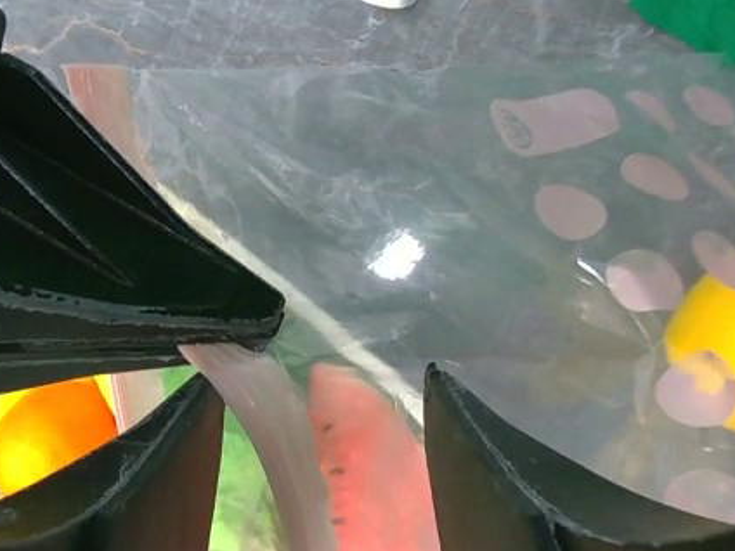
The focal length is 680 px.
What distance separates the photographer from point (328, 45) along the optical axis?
433mm

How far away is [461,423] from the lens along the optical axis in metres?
0.111

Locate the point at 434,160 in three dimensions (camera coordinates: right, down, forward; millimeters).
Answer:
(37, -65, 388)

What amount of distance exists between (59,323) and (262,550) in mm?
187

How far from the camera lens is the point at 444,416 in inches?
4.81

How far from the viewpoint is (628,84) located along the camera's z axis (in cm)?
37.1

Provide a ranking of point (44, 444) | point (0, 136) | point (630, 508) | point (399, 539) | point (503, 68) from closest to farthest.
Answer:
point (630, 508) → point (0, 136) → point (399, 539) → point (44, 444) → point (503, 68)

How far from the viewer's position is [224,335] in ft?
0.482

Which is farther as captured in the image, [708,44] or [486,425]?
[708,44]

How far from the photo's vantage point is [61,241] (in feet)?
0.435

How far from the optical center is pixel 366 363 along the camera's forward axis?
12.00 inches

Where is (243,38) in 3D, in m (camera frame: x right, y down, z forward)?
(-0.083, -0.159, 0.454)

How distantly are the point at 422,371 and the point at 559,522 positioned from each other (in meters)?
0.240

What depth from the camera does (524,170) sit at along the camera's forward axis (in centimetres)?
36.5

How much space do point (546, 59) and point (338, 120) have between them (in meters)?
0.124

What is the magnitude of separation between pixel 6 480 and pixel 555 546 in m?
0.359

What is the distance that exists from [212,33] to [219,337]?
1.219 ft

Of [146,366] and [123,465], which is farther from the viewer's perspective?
[146,366]

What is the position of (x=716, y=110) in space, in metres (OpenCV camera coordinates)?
(0.178, -0.084, 0.355)

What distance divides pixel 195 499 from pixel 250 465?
6.28 inches

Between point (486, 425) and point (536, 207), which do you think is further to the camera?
point (536, 207)

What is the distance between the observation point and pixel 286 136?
0.425 m

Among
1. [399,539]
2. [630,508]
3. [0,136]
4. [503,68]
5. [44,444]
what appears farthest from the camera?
[503,68]
